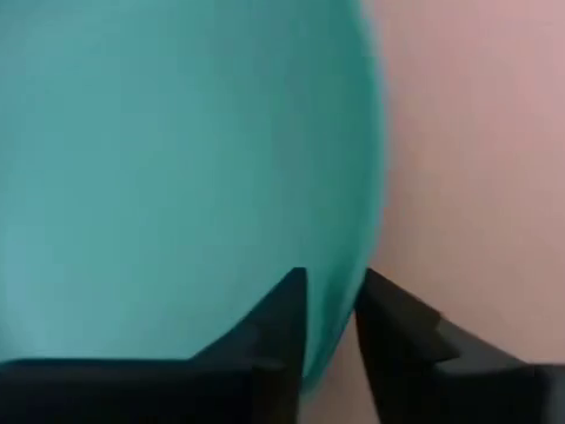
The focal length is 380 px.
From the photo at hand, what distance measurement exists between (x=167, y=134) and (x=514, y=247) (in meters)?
0.135

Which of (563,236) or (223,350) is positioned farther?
(563,236)

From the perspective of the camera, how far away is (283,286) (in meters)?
0.089

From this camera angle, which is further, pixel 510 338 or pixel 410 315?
pixel 510 338

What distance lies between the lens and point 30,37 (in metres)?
0.176

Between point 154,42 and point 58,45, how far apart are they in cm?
4.9

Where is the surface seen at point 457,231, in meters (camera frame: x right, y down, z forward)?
(0.065, 0.007, 0.139)

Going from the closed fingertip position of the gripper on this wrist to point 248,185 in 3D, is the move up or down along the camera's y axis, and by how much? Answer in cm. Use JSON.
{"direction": "up", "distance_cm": 3.0}

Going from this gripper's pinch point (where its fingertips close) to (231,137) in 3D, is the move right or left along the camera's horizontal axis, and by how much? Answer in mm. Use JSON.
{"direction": "left", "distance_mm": 32}

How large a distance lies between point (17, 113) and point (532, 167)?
0.710 ft

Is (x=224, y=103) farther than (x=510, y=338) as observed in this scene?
Yes

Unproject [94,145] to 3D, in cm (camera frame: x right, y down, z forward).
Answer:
(-7.9, -2.8, 16.2)

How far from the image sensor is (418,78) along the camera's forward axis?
175 millimetres

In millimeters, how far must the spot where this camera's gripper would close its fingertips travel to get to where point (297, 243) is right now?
21

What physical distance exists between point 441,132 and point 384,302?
0.345 feet

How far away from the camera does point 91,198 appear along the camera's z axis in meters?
0.157

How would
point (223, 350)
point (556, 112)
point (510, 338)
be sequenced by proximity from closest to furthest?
1. point (223, 350)
2. point (510, 338)
3. point (556, 112)

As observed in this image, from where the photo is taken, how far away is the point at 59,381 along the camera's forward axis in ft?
0.116

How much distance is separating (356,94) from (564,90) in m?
0.088

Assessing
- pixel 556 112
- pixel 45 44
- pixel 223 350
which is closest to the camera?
pixel 223 350

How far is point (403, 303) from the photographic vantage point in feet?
0.262

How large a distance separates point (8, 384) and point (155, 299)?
10.7cm

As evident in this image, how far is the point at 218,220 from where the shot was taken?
13.9 cm

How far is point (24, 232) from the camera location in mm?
161

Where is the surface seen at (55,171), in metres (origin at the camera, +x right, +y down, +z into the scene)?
(-0.096, -0.017, 0.164)

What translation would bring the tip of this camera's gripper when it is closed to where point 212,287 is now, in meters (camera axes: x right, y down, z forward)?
(-0.038, 0.007, 0.025)

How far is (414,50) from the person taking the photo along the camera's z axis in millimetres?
183
